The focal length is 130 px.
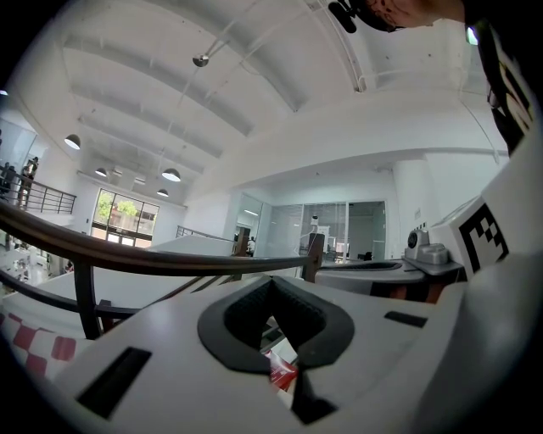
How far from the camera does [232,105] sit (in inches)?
92.47

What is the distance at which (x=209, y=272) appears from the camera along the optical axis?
0.457 m

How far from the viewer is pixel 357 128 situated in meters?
1.278

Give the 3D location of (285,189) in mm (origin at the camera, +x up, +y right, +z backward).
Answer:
(900, 481, -4343)

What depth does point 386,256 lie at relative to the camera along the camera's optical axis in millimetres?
2199

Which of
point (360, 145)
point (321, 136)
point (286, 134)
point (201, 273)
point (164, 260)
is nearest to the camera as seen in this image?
point (164, 260)

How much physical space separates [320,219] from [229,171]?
9.281 feet

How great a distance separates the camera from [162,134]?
2.913 metres

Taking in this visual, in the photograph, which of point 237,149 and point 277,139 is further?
point 237,149

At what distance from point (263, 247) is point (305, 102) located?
416.5 centimetres

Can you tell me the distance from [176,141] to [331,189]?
16.782ft

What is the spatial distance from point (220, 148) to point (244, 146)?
4.500 feet

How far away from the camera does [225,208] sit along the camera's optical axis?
3359mm

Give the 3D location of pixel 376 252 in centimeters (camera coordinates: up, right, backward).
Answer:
(-97.5, 277.2, -277.4)

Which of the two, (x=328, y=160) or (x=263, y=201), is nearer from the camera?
(x=328, y=160)

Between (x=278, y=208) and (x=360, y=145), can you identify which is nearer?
(x=360, y=145)

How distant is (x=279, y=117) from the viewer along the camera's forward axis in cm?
251.0

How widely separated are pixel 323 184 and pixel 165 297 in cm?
427.2

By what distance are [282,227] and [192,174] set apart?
4.603 meters

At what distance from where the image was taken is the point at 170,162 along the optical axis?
4176 millimetres

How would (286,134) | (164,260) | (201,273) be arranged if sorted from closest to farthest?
(164,260)
(201,273)
(286,134)

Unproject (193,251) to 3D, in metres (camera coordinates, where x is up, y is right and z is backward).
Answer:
(-0.531, -1.158, -1.685)

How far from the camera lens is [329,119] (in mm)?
1585
